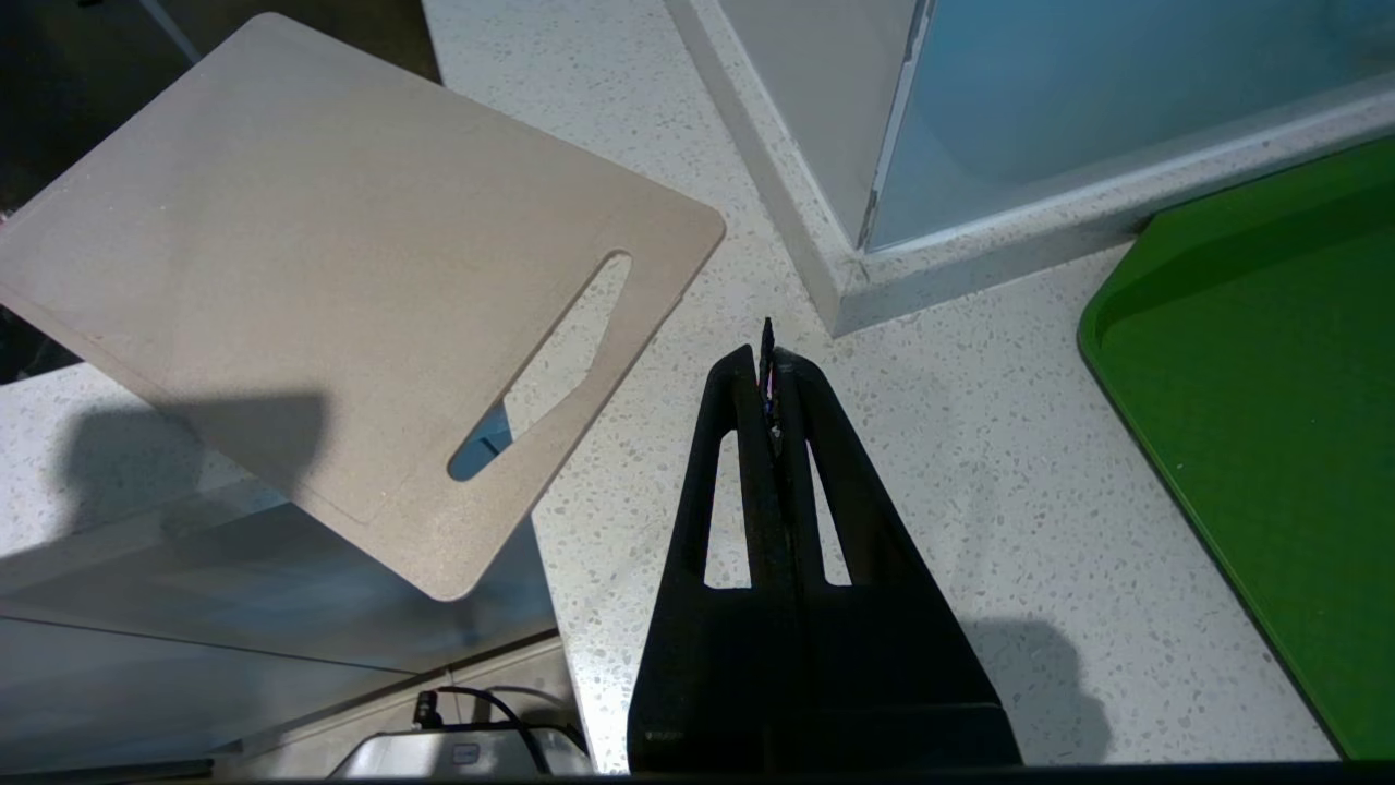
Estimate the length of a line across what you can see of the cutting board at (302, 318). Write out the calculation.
Real size ≈ 24.5 cm
Opposite edges: (215, 447), (455, 95)
Size in the image = √((455 - 215)² + (447 - 95)²) = 426 px
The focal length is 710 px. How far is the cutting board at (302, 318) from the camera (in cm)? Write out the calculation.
Depth = focal length · real size / size in the image = 710 · 24.5 / 426 = 40.8 cm
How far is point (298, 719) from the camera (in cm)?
106.0
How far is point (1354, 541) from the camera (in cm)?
29.8
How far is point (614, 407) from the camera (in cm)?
34.9
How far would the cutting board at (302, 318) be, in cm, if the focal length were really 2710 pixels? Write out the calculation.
Depth = focal length · real size / size in the image = 2710 · 24.5 / 426 = 155.9 cm
